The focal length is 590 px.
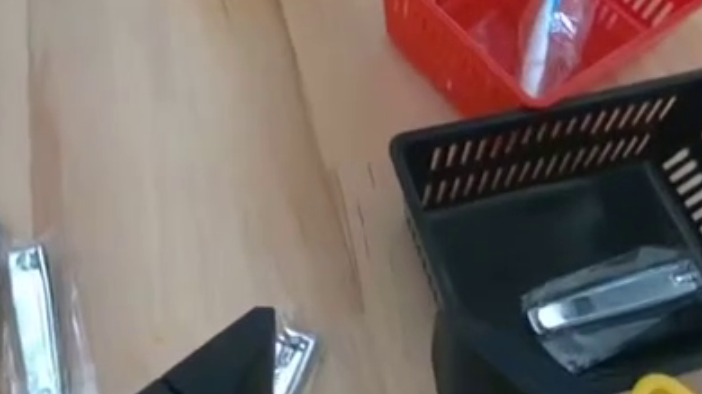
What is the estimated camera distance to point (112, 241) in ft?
0.842

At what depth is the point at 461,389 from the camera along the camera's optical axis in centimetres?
8.9

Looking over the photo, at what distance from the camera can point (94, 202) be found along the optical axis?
26.5cm

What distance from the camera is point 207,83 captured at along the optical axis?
30.2 centimetres

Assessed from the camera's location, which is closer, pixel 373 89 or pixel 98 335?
pixel 98 335

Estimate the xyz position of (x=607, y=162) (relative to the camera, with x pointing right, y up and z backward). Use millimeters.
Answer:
(120, 16, -286)

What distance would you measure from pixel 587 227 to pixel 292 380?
0.153m

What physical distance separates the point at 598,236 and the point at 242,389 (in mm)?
240

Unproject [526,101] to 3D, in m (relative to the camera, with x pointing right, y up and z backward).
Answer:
(0.070, 0.038, -0.242)

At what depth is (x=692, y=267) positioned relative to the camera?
0.867 ft

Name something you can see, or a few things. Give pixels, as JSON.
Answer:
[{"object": "wrapped clipper", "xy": [287, 366]}]

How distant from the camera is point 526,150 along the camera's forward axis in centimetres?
25.9

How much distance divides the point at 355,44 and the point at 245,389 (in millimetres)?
269

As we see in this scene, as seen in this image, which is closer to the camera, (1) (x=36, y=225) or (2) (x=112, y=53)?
(1) (x=36, y=225)

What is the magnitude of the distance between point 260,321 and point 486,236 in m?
0.191

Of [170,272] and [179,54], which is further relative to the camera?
[179,54]

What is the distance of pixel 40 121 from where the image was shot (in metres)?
0.282

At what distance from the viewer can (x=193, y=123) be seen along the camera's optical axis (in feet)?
0.951
